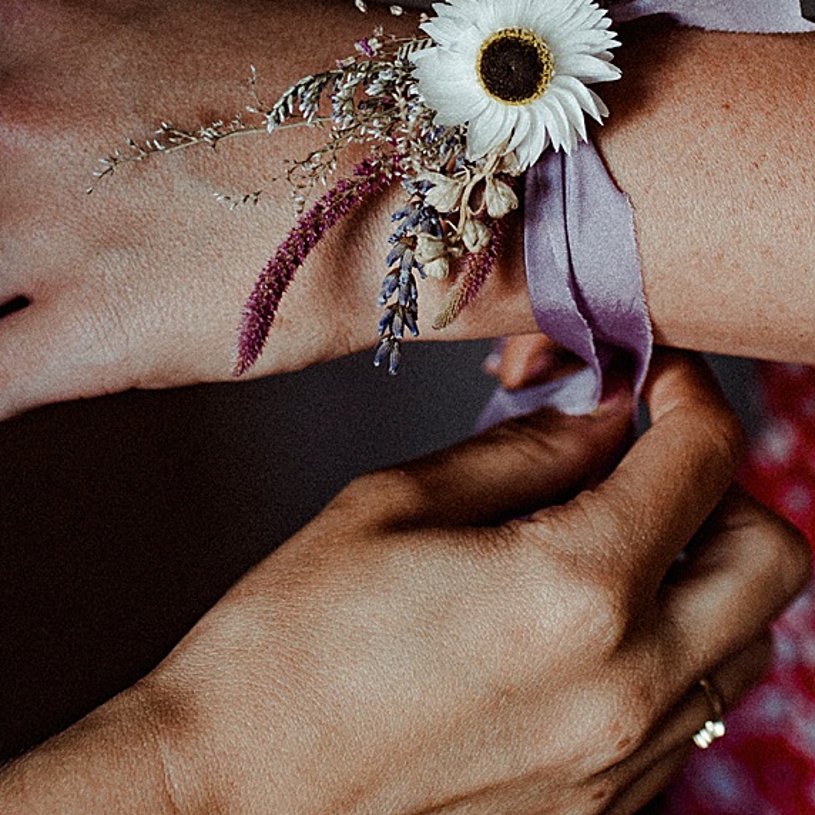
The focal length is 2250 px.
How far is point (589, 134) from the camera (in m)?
0.40
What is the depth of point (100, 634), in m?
0.55
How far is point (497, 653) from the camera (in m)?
0.39
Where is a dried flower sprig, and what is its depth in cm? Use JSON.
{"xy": [426, 137], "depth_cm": 40.0}
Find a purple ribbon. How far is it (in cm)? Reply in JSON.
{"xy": [579, 177], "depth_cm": 40.1}
